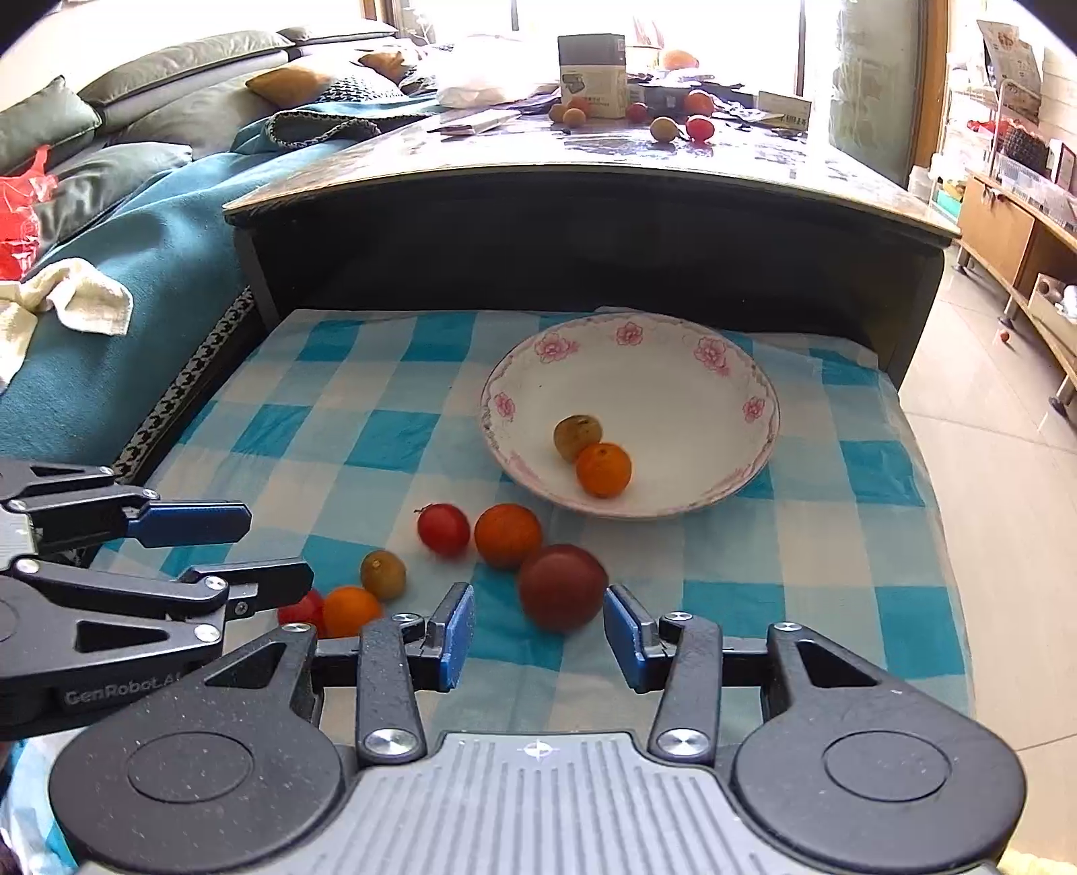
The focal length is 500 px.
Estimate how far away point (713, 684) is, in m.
0.07
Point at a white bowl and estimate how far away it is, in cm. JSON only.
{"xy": [671, 390], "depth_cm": 33.1}
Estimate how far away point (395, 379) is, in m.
0.38
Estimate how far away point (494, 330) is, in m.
0.40
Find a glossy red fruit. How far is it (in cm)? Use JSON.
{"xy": [443, 523], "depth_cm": 26.4}
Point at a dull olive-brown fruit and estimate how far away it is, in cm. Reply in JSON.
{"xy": [573, 433], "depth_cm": 29.0}
